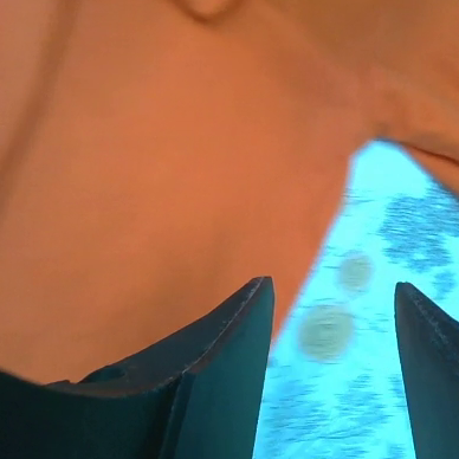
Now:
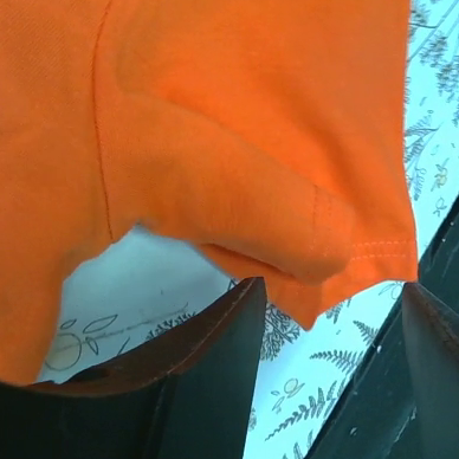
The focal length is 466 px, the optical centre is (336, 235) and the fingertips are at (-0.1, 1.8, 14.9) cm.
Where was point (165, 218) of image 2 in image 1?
[393, 133]
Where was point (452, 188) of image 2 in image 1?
out of view
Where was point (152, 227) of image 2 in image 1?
[387, 139]
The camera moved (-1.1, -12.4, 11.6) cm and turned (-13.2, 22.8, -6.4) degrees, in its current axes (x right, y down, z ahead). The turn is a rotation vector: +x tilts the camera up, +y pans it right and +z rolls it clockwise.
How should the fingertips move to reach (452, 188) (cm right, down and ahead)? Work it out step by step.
Match in image 1: out of view, so can't triangulate
Depth by eye ≈ 25.1 cm
Right of the camera = (x - centre x) × depth / focal length = (452 - 336) × 25.1 / 466 = 6.2 cm
Down from the camera = (y - centre y) × depth / focal length = (188 - 235) × 25.1 / 466 = -2.5 cm
Offset = (right, down, depth) - fingertips = (6.2, -2.5, 25.1) - (-0.1, 1.8, 14.9) = (6.3, -4.3, 10.2) cm
If I closed now, would that point be between the fingertips? no
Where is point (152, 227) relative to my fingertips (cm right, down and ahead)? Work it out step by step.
Match in image 1: (387, 139)
Lens distortion: small
Corrected for the turn = (387, 139) rotated by (13.2, -22.8, 6.4) degrees = (212, 9)
Shift in y = 9 - 227 = -218 px
Pixels from centre = 9 - 235 = -226 px
Depth = (focal length × move down - pixels from centre × move ahead) / shift = (466 × (-12.4) - (-226) × 11.6) / (-218) = (-5778.4 - (-2621.6)) / (-218) = -3156.8 / (-218) = 14.5 cm
Right of the camera = (x - centre x) × depth / focal length = (152 - 336) × 14.5 / 466 = -5.7 cm
Down from the camera = (y - centre y) × depth / focal length = (227 - 235) × 14.5 / 466 = -0.2 cm
Offset = (right, down, depth) - fingertips = (-5.7, -0.2, 14.5) - (-0.1, 1.8, 14.9) = (-5.6, -2.0, -0.4) cm
If I closed now, would that point be between the fingertips? no
